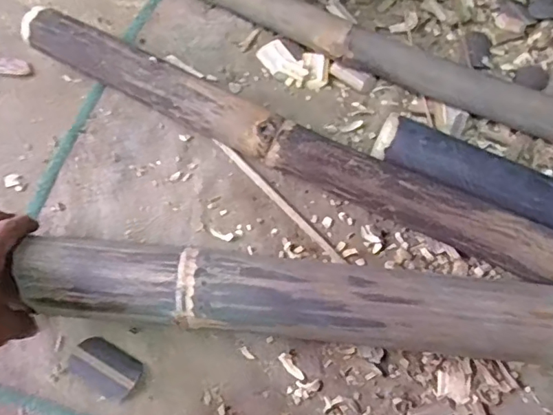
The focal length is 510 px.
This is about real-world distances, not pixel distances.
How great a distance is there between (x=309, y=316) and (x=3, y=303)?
0.261 metres

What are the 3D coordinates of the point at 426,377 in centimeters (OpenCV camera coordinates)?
(14.7, 16.7, 50.0)

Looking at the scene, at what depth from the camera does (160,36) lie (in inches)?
25.85

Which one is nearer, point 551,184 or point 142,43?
point 551,184

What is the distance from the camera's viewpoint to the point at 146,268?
18.34 inches

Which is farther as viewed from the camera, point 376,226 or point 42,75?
point 42,75

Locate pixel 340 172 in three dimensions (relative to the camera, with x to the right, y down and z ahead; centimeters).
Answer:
(6.7, -3.6, 52.7)

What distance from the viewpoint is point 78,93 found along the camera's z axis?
0.622 meters

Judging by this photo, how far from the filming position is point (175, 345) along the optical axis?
1.663 ft

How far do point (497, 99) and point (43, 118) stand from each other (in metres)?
0.530

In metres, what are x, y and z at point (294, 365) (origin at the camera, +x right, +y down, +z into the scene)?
(0.018, 0.155, 0.501)

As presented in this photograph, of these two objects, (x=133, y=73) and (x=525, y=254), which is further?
(x=133, y=73)

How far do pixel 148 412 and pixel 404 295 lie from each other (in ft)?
0.863

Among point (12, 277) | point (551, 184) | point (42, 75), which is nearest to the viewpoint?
point (12, 277)

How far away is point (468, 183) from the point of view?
1.749 feet

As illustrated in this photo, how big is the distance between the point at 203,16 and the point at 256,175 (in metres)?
0.244

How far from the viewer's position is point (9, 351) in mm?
501

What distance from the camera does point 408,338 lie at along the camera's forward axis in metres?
0.459

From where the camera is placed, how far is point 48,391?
1.605ft

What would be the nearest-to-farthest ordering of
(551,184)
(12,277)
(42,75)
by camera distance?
1. (12,277)
2. (551,184)
3. (42,75)

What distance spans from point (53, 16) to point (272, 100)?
269mm

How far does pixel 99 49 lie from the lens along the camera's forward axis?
1.874ft

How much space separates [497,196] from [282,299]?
0.255 m
